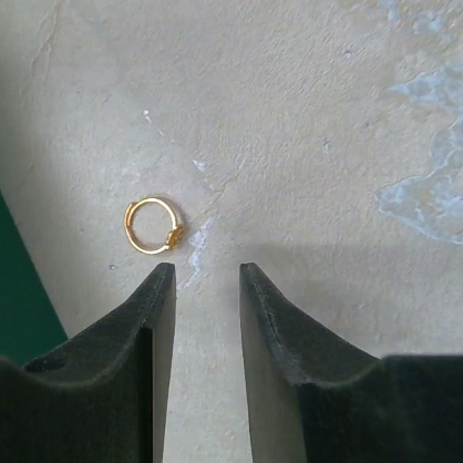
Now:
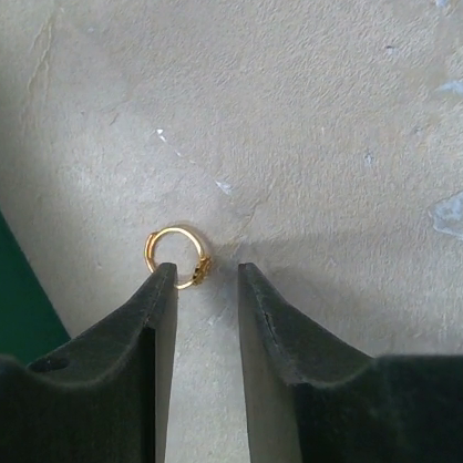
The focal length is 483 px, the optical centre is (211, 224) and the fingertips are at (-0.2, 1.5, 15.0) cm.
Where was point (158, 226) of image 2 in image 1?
[138, 197]
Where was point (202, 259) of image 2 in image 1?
[176, 228]
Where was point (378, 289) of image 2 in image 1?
[329, 263]
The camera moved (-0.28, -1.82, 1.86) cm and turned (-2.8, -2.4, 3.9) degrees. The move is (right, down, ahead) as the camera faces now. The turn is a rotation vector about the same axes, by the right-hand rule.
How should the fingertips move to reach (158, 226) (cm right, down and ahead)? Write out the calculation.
Same point in image 1: (138, 197)
Lens distortion: small
Corrected for the turn = (138, 197) rotated by (2.8, 2.4, -3.9) degrees = (156, 178)
Shift in y = 178 − 226 = -48 px
Pixels from centre = 178 − 224 = -46 px
Depth = (focal length × move down − pixels from centre × move ahead) ÷ shift = (483 × (-1.82) − (-46) × 1.86) ÷ (-48) = (-879.06 − (-85.56)) ÷ (-48) = -793.5 ÷ (-48) = 16.5 cm
Right of the camera = (x − centre x) × depth ÷ focal length = (158 − 211) × 16.5 ÷ 483 = -1.8 cm
Down from the camera = (y − centre y) × depth ÷ focal length = (226 − 224) × 16.5 ÷ 483 = 0.1 cm
Offset = (right, down, depth) − fingertips = (-1.8, 0.1, 16.5) − (-0.2, 1.5, 15.0) = (-1.6, -1.4, 1.5) cm
Would closing now pinch that exact spot? no
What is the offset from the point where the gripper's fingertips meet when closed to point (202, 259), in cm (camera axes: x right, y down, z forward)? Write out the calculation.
Same point in image 1: (176, 228)
Lens distortion: small
Corrected for the turn = (176, 228) rotated by (2.8, 2.4, -3.9) degrees = (196, 206)
Shift in y = 206 − 259 = -53 px
Pixels from centre = 206 − 224 = -18 px
Depth = (focal length × move down − pixels from centre × move ahead) ÷ shift = (483 × (-1.82) − (-18) × 1.86) ÷ (-53) = (-879.06 − (-33.48)) ÷ (-53) = -845.58 ÷ (-53) = 16.0 cm
Right of the camera = (x − centre x) × depth ÷ focal length = (202 − 211) × 16.0 ÷ 483 = -0.3 cm
Down from the camera = (y − centre y) × depth ÷ focal length = (259 − 224) × 16.0 ÷ 483 = 1.2 cm
Offset = (right, down, depth) − fingertips = (-0.3, 1.2, 16.0) − (-0.2, 1.5, 15.0) = (-0.1, -0.3, 1.0) cm
Would closing now pinch that exact spot? maybe
